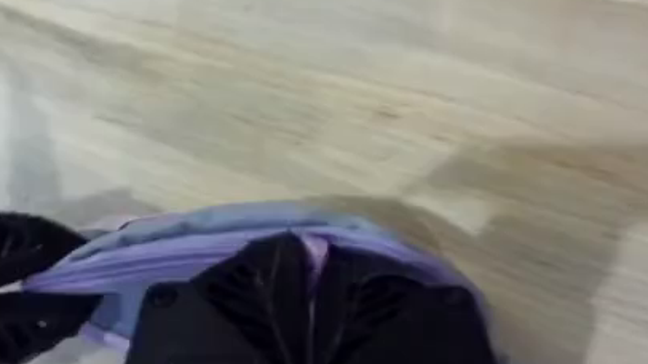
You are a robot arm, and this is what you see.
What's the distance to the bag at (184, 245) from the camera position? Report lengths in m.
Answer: 0.222m
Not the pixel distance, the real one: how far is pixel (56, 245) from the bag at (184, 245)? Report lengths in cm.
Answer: 7.0cm
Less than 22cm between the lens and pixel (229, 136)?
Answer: nope
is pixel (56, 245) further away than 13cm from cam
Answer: yep
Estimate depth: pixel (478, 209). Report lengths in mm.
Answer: 289mm
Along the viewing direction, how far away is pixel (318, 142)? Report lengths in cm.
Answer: 31.3cm
